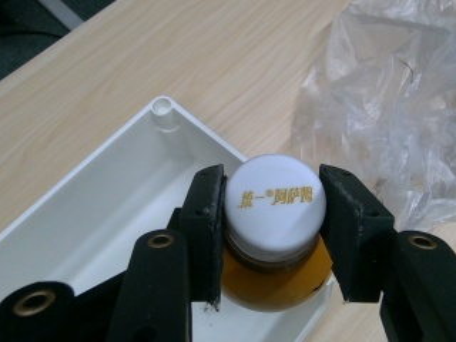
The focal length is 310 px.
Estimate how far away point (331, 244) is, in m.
0.090
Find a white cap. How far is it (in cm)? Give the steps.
Pixel: (275, 203)
Endpoints: (225, 208), (325, 208)
Size in pixels = 325 - 225 = 100 px
Physical size ≈ 2.8 cm
Distance from the camera = focal length * physical size / size in pixels = 310 * 2.8 / 100 = 8.7 cm
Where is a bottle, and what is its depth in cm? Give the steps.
Pixel: (277, 260)
Endpoints: (225, 232), (317, 232)
Size in pixels = 317 - 225 = 92 px
Physical size ≈ 2.5 cm
Distance from the camera = focal length * physical size / size in pixels = 310 * 2.5 / 92 = 8.4 cm
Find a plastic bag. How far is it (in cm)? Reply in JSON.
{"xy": [422, 104], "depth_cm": 28.7}
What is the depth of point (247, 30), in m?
0.391
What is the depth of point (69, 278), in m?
0.282
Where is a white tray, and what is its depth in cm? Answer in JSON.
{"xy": [66, 244], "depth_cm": 27.3}
